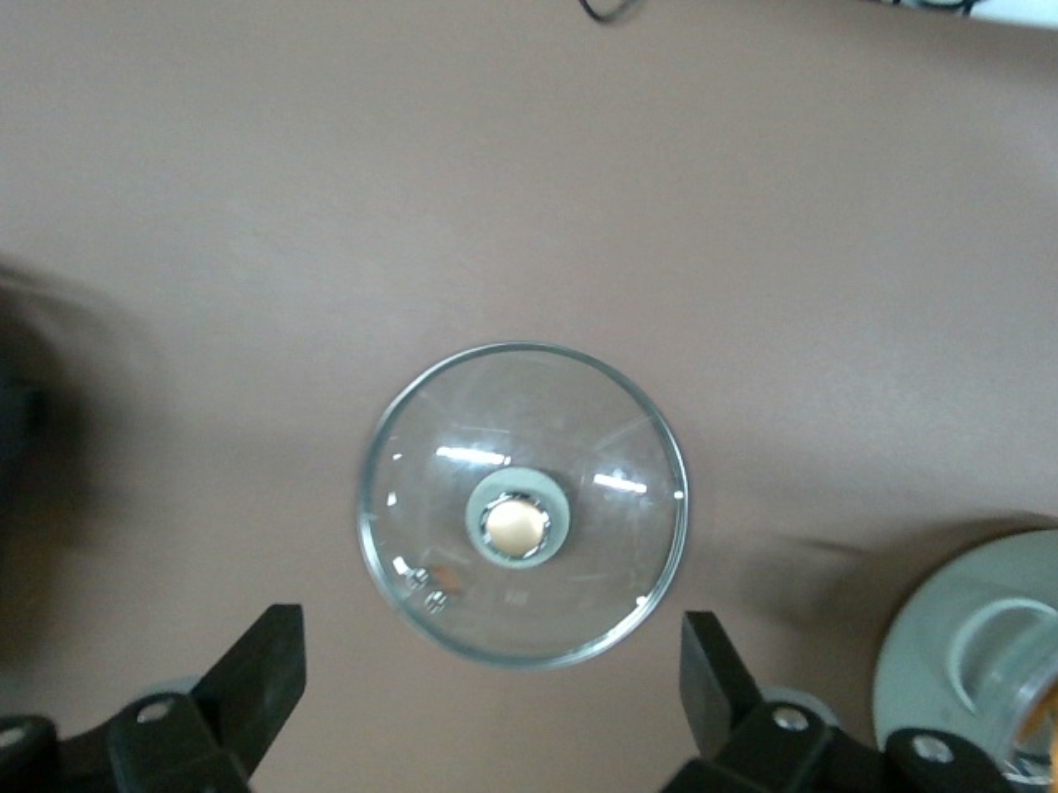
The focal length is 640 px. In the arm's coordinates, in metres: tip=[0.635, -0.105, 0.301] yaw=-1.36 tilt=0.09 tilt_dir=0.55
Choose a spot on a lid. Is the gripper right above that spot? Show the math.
Lid: at (579, 579)
Where the gripper would land: (530, 499)
Offset right in the picture ≈ 0.032 m
Offset up in the picture ≈ -0.069 m
Picture right, in the arm's axes = (cos(yaw), sin(yaw)) = (cos(-1.36), sin(-1.36)) = (0.209, -0.978)
Picture up, in the arm's axes = (-sin(yaw), cos(yaw)) = (0.978, 0.209)
Move = offset right × picture right + offset up × picture up = 0.032 × (0.209, -0.978) + (-0.069) × (0.978, 0.209) = (-0.061, -0.046) m
Target = tip + move = (0.635, -0.105) + (-0.061, -0.046) = (0.574, -0.151) m
Distance to move = √((-0.061)² + (-0.046)²) = 0.076 m
Lined up (within 0.02 m)? 0.076 ≥ 0.02, so no
